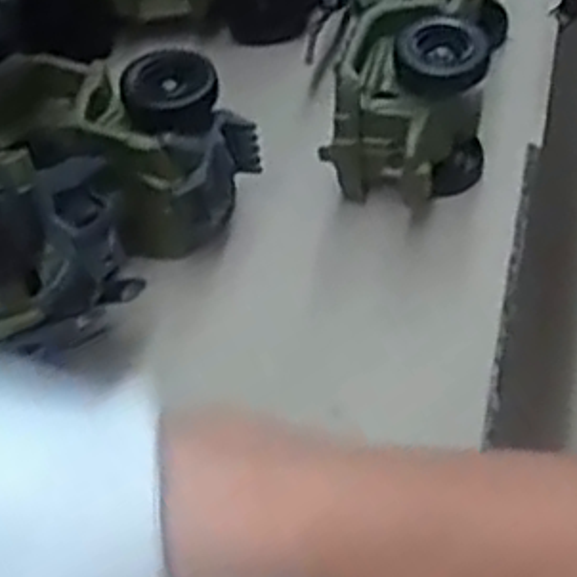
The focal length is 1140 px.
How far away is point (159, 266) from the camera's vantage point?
553 millimetres

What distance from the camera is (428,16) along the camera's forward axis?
552mm

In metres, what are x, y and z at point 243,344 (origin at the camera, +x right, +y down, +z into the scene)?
(-0.020, 0.026, 0.521)

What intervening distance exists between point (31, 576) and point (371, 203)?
1.136 ft

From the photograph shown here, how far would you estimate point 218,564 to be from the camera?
0.275 metres

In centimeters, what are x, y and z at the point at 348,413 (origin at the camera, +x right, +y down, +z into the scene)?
(2.6, 5.4, 49.0)

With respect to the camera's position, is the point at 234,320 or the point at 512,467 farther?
the point at 234,320

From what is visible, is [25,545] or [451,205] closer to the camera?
[25,545]

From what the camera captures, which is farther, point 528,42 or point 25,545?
point 528,42

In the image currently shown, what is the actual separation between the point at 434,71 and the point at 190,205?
12.8cm

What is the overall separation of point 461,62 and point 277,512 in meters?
0.306

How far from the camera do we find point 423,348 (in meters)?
0.513

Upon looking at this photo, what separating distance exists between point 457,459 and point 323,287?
23.2 cm

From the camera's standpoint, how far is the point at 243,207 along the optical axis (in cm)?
57.7

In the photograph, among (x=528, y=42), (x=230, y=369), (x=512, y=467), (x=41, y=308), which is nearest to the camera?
(x=512, y=467)

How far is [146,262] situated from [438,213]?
14.7 cm

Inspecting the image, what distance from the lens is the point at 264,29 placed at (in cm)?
65.6

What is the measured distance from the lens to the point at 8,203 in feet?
1.452

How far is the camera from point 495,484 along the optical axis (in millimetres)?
320

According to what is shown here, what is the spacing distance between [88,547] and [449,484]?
0.351ft

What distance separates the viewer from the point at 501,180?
0.576m

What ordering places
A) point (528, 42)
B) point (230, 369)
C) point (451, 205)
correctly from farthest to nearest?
point (528, 42) → point (451, 205) → point (230, 369)

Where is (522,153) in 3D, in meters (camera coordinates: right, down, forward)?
(0.120, -0.069, 0.583)
